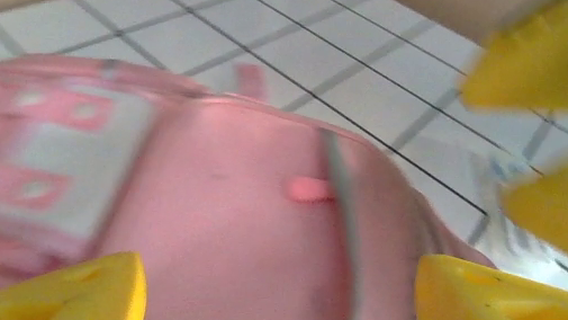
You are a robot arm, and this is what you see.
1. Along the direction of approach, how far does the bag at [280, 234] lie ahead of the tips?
9.8 centimeters
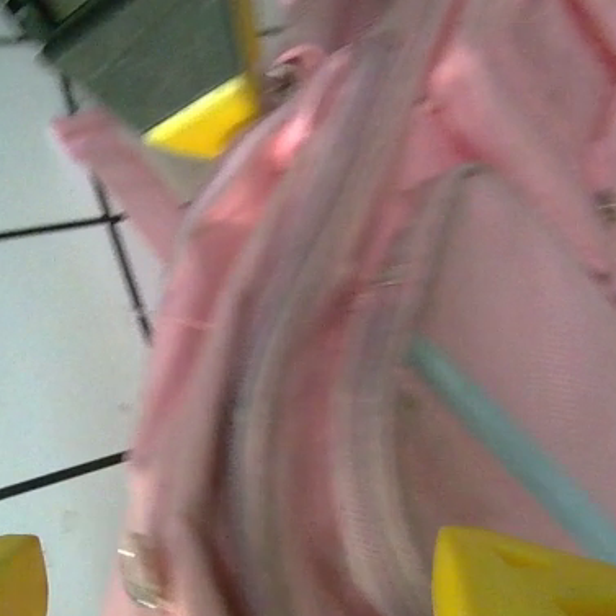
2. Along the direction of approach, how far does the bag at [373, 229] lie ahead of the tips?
9.8 centimeters
